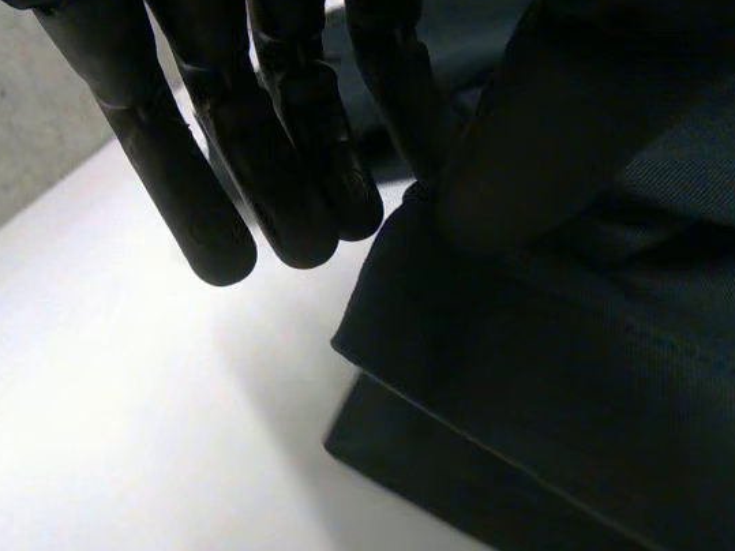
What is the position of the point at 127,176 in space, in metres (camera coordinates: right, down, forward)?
(-0.225, -0.093, 0.497)

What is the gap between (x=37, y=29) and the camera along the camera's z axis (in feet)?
1.758

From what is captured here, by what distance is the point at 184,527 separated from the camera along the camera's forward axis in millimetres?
194

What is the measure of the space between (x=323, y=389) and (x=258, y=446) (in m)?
0.033

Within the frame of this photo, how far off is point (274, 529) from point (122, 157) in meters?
0.479

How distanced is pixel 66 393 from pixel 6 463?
4.2cm

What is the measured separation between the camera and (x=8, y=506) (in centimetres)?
24.7

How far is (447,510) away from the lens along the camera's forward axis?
156mm

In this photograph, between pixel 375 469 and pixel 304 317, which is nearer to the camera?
pixel 375 469

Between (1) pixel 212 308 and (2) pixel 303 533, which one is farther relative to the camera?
(1) pixel 212 308

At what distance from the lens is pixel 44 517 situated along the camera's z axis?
9.09 inches

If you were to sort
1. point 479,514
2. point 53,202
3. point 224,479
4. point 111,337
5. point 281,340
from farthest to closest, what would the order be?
point 53,202
point 111,337
point 281,340
point 224,479
point 479,514

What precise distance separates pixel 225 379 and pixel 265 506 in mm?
70

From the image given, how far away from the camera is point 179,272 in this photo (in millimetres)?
327

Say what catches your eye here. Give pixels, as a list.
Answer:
- cloth (608,351)

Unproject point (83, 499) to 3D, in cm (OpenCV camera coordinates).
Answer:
(-12.2, 9.6, 22.7)

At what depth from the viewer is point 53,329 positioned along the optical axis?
0.351 m

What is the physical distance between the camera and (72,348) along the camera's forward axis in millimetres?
320
